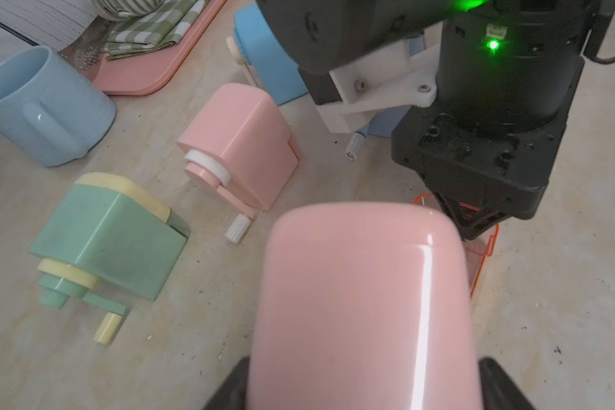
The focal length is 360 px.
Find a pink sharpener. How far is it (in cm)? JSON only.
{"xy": [239, 144], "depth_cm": 24.7}
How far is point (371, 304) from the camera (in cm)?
7.7
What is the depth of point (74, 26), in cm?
52.7
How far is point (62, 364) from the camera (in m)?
0.258
